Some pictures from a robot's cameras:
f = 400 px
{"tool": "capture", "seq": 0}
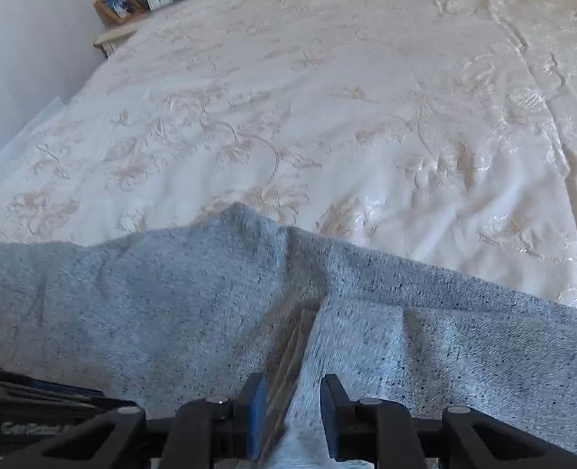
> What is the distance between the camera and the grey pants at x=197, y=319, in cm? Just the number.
27
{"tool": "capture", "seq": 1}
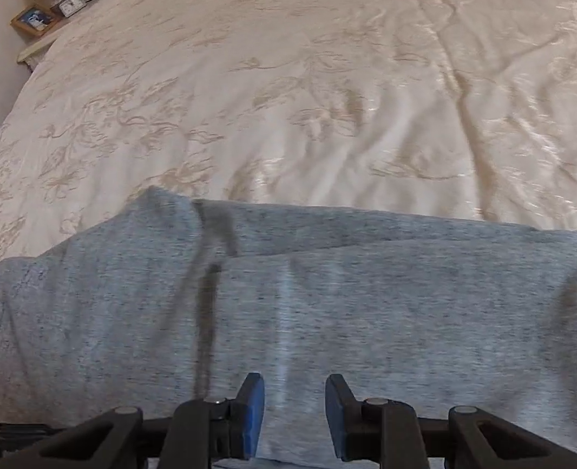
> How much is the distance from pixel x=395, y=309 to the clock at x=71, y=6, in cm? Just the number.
197
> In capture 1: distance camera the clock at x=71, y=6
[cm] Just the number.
146
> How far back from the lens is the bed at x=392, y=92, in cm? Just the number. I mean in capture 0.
44
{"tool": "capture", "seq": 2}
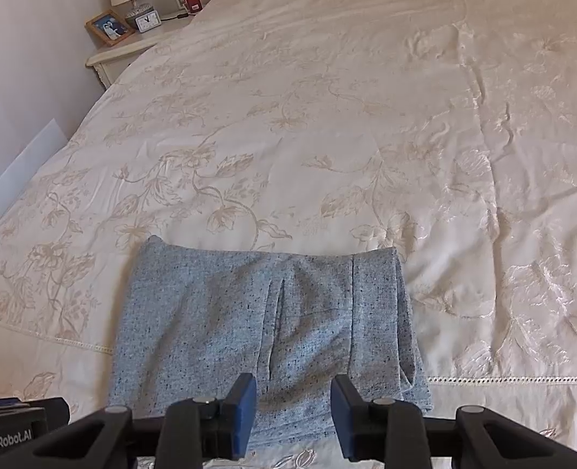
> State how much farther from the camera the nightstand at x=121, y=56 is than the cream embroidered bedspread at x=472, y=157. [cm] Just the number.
112
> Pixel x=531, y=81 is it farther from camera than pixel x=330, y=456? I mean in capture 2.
Yes.
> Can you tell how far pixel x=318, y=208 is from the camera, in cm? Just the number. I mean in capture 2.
49
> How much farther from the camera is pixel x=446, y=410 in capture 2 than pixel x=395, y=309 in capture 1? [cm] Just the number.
5
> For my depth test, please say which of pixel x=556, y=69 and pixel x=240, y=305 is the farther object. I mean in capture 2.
pixel x=556, y=69
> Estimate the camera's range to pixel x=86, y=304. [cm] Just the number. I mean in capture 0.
31
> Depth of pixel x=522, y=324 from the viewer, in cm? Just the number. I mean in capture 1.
22
